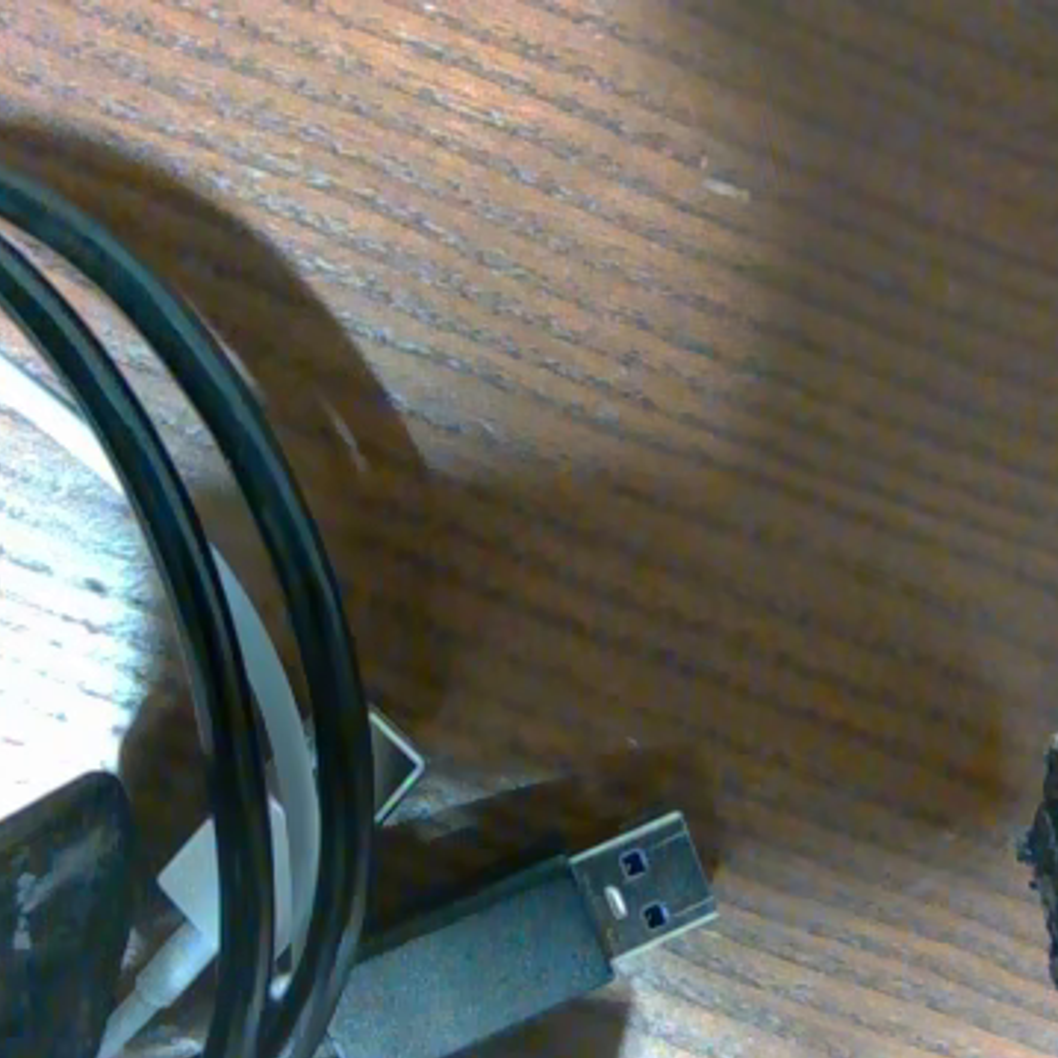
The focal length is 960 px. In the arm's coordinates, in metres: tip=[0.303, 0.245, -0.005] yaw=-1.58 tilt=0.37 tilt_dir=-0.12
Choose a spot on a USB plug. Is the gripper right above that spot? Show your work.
USB plug: at (617, 879)
Where the gripper would land: (560, 877)
Offset right in the image ≈ 0.005 m
Offset up in the image ≈ 0.000 m
Image right, in the arm's axes = (cos(yaw), sin(yaw)) = (cos(-1.58), sin(-1.58)) = (-0.009, -1.000)
Image up, in the arm's axes = (-sin(yaw), cos(yaw)) = (1.000, -0.009)
Move = offset right * image right + offset up * image up = 0.005 * (-0.009, -1.000) + 0.000 * (1.000, -0.009) = (0.000, -0.005) m
New position = tip + move = (0.303, 0.245) + (0.000, -0.005) = (0.303, 0.240) m
Length of the move = sqrt(0.000^2 + (-0.005)^2) = 0.005 m
Lined up (within 0.02 m)? 0.005 < 0.02, so yes
